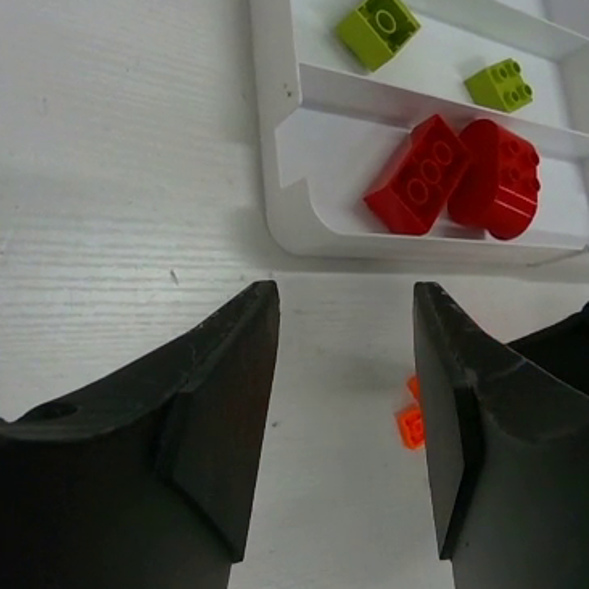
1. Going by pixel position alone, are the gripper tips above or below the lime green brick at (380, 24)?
Below
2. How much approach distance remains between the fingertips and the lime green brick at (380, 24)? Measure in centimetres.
Approx. 21.8 cm
